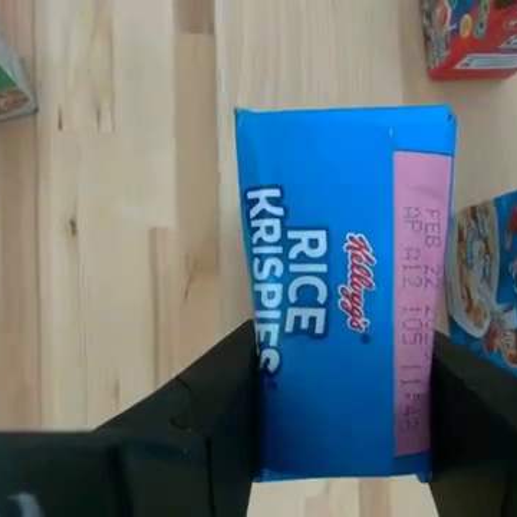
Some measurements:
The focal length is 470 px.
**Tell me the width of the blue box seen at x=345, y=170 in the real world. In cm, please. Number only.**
3.3

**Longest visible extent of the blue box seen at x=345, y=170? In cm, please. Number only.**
6.4

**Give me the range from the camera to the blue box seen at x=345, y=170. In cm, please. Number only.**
8.1

